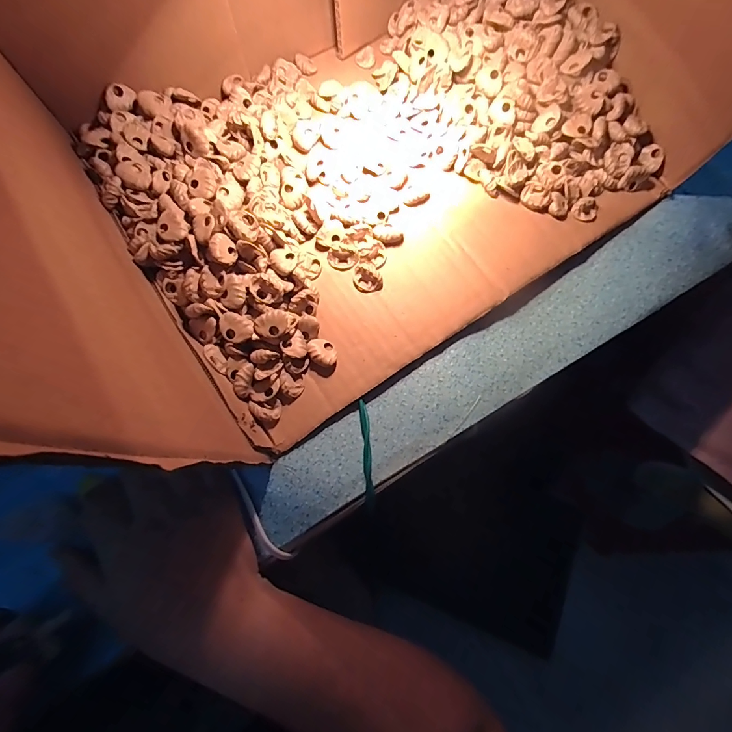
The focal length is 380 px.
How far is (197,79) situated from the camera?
1.069 ft

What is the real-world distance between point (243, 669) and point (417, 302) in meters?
0.258

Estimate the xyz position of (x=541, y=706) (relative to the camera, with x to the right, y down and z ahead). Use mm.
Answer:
(472, 915, 1031)

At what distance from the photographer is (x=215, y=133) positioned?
30.9 centimetres

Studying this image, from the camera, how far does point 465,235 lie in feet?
1.031

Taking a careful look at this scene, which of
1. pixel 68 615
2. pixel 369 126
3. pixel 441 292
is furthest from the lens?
pixel 369 126

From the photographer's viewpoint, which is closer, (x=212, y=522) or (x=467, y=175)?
(x=212, y=522)

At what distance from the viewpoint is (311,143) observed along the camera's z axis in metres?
0.333

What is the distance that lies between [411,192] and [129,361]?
26.0cm

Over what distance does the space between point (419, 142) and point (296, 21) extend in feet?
0.520

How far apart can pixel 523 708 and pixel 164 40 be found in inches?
59.14

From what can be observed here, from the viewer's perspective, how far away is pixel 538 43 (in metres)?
0.315

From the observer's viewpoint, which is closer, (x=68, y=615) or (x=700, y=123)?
(x=68, y=615)

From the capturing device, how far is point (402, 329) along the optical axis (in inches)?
11.55

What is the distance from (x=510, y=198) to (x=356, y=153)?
0.448 ft

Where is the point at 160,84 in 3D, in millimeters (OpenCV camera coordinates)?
(-165, -227, 310)

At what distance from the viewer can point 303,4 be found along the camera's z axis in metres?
0.338

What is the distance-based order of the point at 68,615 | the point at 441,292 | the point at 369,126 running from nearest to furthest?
1. the point at 68,615
2. the point at 441,292
3. the point at 369,126

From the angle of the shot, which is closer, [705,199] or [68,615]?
[68,615]

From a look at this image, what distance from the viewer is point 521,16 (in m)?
0.325

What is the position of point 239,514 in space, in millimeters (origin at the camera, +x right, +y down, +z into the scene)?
(-83, 97, 252)

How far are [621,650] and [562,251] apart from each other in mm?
1261

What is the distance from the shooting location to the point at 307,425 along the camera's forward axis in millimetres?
279
